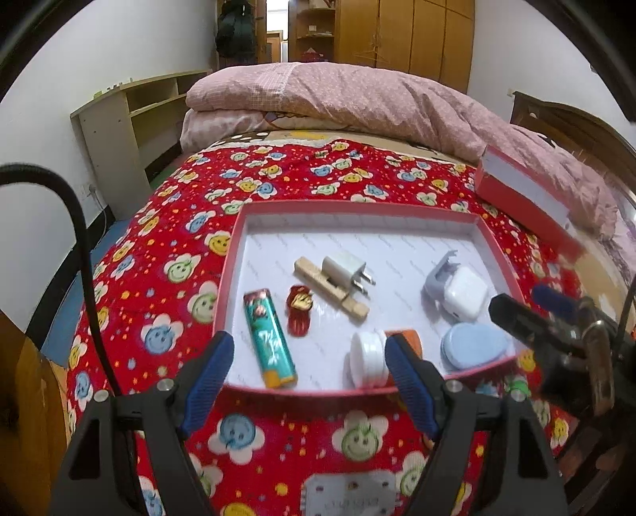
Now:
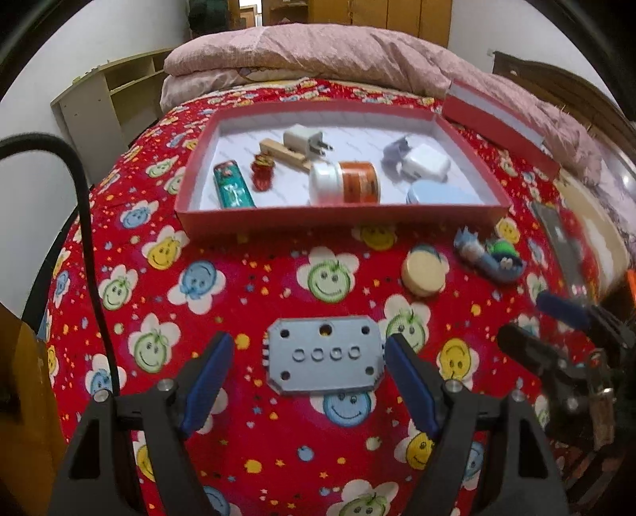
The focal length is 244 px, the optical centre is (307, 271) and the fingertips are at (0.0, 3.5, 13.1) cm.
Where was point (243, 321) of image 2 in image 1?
[282, 473]
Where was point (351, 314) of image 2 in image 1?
[375, 470]
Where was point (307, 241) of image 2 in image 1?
[342, 404]
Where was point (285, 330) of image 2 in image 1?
[320, 486]
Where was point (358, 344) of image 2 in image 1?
[377, 494]
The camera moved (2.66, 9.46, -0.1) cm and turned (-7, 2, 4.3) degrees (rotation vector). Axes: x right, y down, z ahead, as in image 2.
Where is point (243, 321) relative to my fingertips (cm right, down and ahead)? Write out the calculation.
In image 1: (282, 473)
Lens distortion: too large to triangulate
Estimated depth ≈ 14.0 cm
Right of the camera ≈ -3.9 cm
Down from the camera ≈ 3.0 cm
Offset = (right, down, depth) - fingertips = (-3.9, 3.0, 14.0) - (0.0, 3.5, 13.1) = (-3.9, -0.5, 0.9) cm
Would closing now pinch that exact spot? maybe
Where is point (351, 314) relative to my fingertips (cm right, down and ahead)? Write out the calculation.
In image 1: (375, 470)
Lens distortion: too large to triangulate
Estimated depth ≈ 14.3 cm
Right of the camera = (x - centre x) × depth / focal length = (351 - 307) × 14.3 / 244 = 2.6 cm
Down from the camera = (y - centre y) × depth / focal length = (314 - 271) × 14.3 / 244 = 2.5 cm
Offset = (right, down, depth) - fingertips = (2.6, 2.5, 14.3) - (0.0, 3.5, 13.1) = (2.6, -1.0, 1.2) cm
Would closing now pinch that exact spot? maybe
